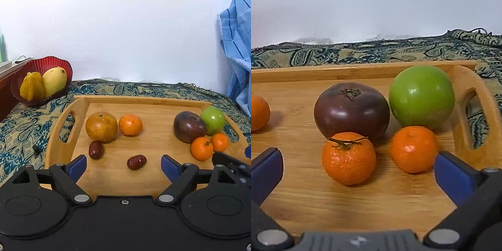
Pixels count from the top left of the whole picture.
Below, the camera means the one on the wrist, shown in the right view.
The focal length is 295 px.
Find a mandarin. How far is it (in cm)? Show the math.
Position in the image: (349, 157)
Opposite edges: (321, 159), (376, 159)
Size in pixels = 376 − 321 = 55 px
Physical size ≈ 4.0 cm
Depth = focal length × physical size ÷ size in pixels = 295 × 4.0 ÷ 55 = 21.5 cm
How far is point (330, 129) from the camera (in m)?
0.239
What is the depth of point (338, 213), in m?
0.191
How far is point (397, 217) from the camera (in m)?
0.182
